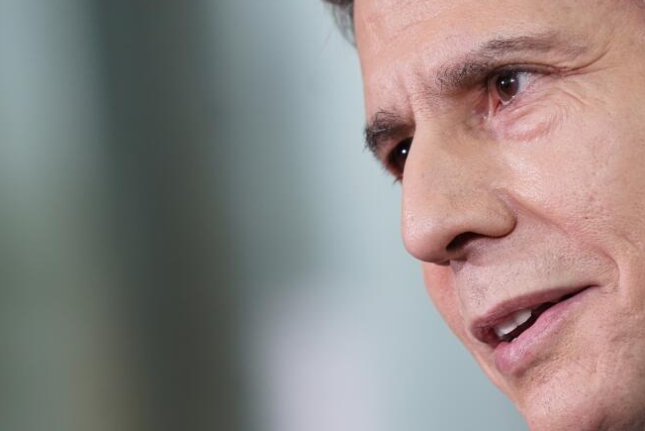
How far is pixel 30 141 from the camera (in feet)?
21.2

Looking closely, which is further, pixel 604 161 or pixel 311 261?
pixel 311 261

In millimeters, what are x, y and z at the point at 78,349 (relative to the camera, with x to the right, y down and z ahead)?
(-593, 325, 6393)

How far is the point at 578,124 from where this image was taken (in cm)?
254

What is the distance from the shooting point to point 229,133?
6.50 m

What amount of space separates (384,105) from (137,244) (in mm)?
3691

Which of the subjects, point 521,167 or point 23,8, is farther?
point 23,8

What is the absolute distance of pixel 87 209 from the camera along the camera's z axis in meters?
6.52

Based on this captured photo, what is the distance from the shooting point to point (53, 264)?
6467mm

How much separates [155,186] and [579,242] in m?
4.04

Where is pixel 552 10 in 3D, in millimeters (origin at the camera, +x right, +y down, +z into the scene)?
(227, -202, 2588)

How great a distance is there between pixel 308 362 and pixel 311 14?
0.87m

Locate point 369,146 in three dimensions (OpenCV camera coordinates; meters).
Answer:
(0.05, -0.08, 3.05)

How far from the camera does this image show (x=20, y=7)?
650 centimetres

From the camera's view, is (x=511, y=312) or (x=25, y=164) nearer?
(x=511, y=312)

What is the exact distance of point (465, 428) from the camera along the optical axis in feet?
21.0

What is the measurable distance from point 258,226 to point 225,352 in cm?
32

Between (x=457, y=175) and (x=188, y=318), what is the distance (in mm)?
3871

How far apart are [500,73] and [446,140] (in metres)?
0.09

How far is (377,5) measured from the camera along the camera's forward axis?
114 inches

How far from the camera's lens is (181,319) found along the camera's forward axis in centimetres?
649
